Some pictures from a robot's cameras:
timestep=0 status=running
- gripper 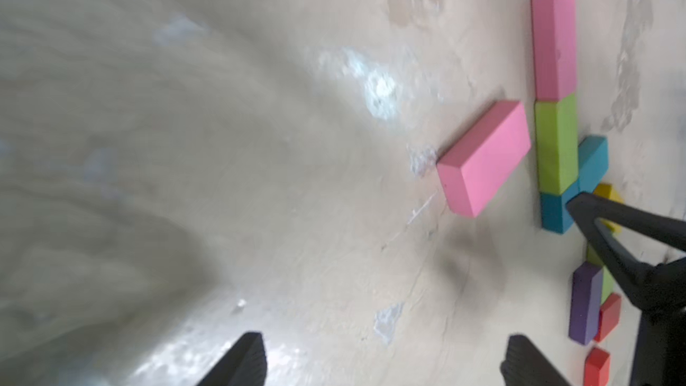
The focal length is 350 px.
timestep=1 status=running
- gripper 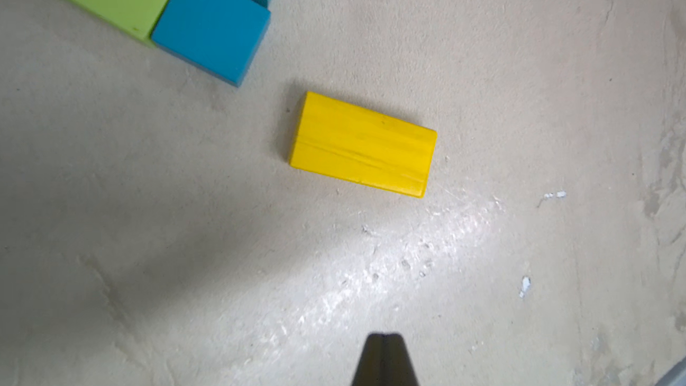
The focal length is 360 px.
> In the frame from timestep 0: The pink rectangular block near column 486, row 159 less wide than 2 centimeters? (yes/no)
No
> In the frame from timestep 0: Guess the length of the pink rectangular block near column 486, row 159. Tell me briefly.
I'd guess 6.3 centimeters.
